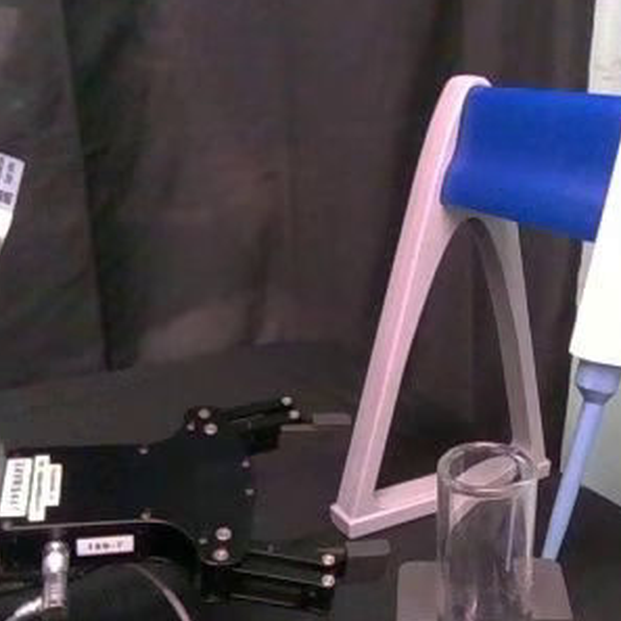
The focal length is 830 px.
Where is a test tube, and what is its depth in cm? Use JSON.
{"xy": [494, 521], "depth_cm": 13.6}
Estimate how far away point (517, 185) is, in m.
0.43
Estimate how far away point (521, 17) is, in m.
0.81
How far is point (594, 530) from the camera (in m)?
0.53
